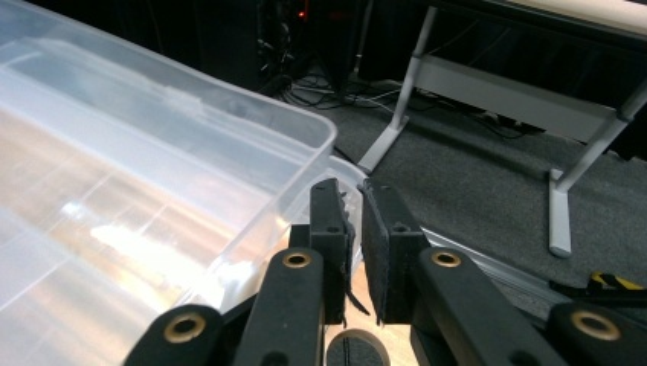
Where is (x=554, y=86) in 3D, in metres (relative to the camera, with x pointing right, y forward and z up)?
(1.021, 1.450, 0.427)

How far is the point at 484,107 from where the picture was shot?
1353mm

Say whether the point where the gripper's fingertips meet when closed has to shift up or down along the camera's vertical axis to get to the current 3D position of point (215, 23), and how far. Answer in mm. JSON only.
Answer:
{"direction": "up", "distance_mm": 662}

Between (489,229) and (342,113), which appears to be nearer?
(489,229)

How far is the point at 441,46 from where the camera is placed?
140.8cm

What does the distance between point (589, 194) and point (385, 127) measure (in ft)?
3.031

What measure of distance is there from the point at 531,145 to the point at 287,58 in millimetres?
1297

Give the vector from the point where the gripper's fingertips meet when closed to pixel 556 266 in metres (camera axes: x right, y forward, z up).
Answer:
(0.798, 1.026, -0.282)

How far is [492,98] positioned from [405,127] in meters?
0.419

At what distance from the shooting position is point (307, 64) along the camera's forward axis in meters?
1.884

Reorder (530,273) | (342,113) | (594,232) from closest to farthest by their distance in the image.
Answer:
(530,273) < (594,232) < (342,113)

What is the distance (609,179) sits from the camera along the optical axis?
1.507m

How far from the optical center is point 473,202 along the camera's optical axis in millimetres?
1318

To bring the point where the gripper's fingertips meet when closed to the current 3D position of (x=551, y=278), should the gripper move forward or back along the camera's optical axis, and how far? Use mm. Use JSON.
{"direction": "forward", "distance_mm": 992}

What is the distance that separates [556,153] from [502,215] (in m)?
0.608

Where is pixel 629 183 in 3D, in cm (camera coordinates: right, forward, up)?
(139.2, 149.7, -0.4)

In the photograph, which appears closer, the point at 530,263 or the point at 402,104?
the point at 530,263

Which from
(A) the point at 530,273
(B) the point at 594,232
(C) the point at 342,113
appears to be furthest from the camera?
(C) the point at 342,113

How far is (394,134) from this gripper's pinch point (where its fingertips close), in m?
1.476

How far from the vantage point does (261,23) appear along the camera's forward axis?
143.7 cm

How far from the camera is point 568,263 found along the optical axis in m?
1.154

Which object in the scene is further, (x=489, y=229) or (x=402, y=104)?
(x=402, y=104)

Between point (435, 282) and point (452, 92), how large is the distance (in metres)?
1.465

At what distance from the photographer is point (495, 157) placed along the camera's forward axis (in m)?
1.532

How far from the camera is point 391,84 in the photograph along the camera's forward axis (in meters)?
1.858

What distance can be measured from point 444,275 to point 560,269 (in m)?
1.361

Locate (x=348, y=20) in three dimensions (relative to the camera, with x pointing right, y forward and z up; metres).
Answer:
(0.122, 1.562, 0.767)
